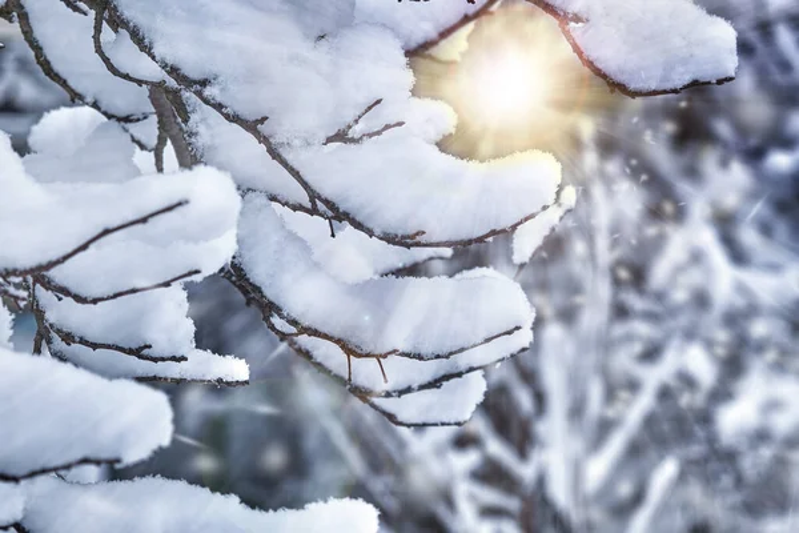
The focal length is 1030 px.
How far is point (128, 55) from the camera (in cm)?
81.3
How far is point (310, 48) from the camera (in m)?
0.757
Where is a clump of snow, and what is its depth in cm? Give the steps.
Location: (377, 300)
Edges: (236, 257), (529, 327)
Span in the image = √((529 − 236)² + (327 − 257)²) = 301 px
Physical span ≈ 23.7 cm
Depth = focal length × physical span / span in the image = 1030 × 23.7 / 301 = 81.1 cm
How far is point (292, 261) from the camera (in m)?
0.804
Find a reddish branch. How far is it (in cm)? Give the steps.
Location: (112, 296)
Edges: (39, 284), (200, 272)
Span in the image = √((200 − 39)² + (284 − 272)²) = 161 px
Physical span ≈ 11.7 cm
Depth = focal length × physical span / span in the image = 1030 × 11.7 / 161 = 74.9 cm
